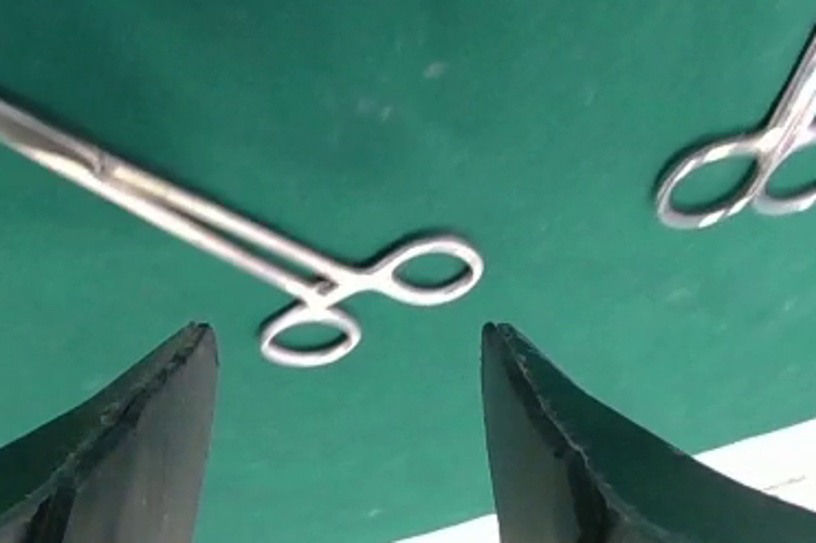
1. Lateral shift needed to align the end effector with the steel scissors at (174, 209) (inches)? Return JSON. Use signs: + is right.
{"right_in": -1.3}
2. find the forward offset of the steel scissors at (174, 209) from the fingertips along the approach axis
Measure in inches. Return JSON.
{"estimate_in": 1.0}
